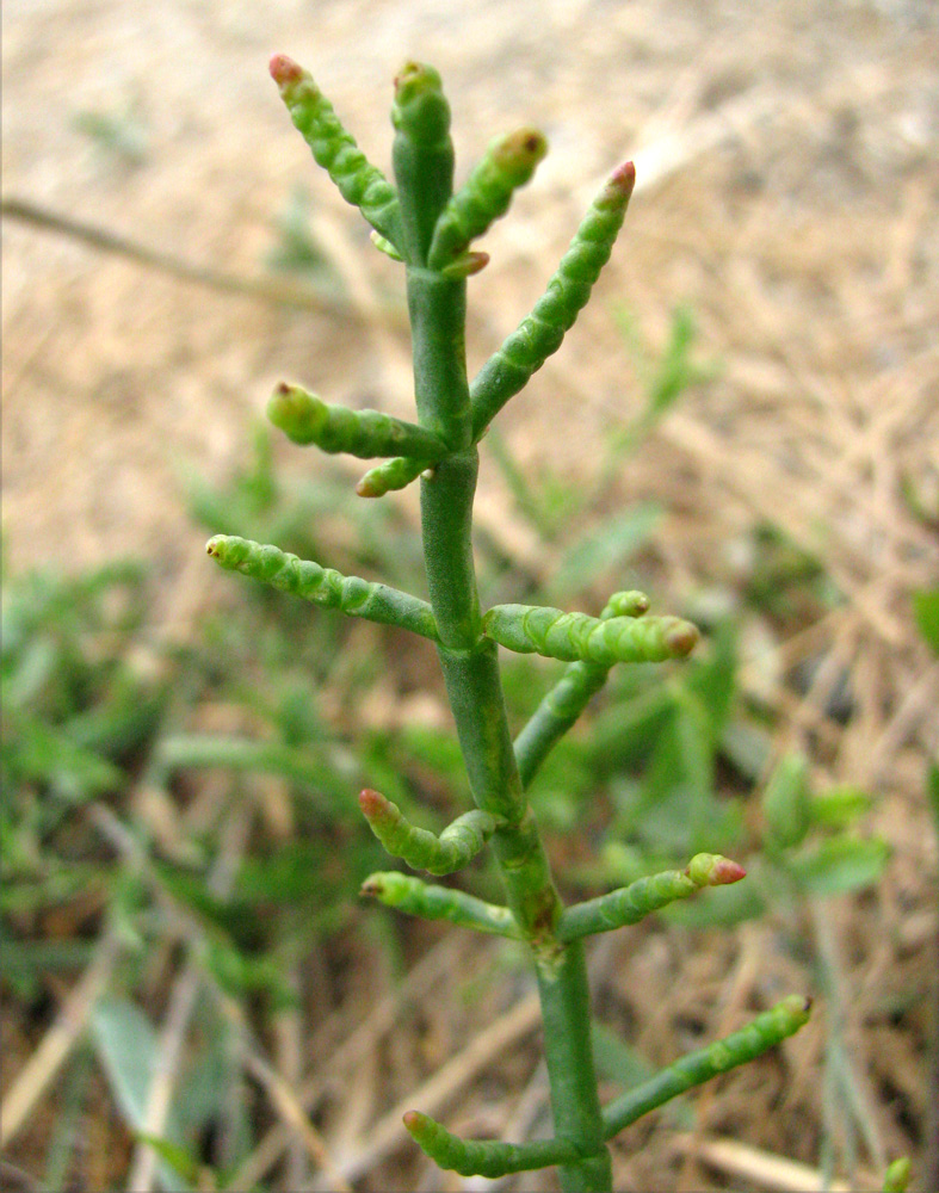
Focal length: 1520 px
Q1. does the succulent green stem at [322, 585] exceed 40 cm in distance from the camera
A) Yes
B) No
A1. B)

Q2. Say which is nearer to the lens: the surface at [643, 634] or the surface at [469, 671].
A) the surface at [469, 671]
B) the surface at [643, 634]
A2. B)

Q3. Quick one: depth of the bright green segment at [554, 303]?
A) 22.5 cm
B) 10.7 cm
C) 15.5 cm
D) 7.4 cm
A3. C)

Q4. Find the depth of the surface at [317, 121].
A) 73.7 cm
B) 33.8 cm
C) 7.1 cm
D) 15.5 cm
A4. D)

Q5. In this picture, how far from the camera is the surface at [433, 284]?
A) 22.6 cm
B) 15.1 cm
A5. B)

Q6. The succulent green stem at [322, 585] to the bright green segment at [554, 303], how far?
A) 3.9 cm
B) 7.6 cm
A6. A)

